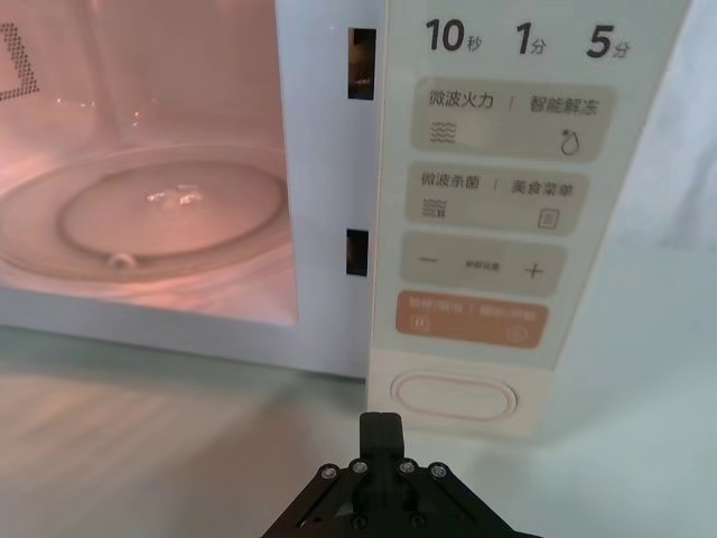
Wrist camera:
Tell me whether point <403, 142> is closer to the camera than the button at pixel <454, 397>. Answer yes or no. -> yes
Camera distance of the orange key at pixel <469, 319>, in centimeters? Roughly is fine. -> 18 cm
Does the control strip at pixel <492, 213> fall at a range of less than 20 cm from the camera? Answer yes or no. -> yes
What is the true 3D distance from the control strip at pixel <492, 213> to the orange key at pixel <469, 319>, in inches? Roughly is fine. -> 2 in
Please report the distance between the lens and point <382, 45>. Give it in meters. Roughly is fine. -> 0.13 m
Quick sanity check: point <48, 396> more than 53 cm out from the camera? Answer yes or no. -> no
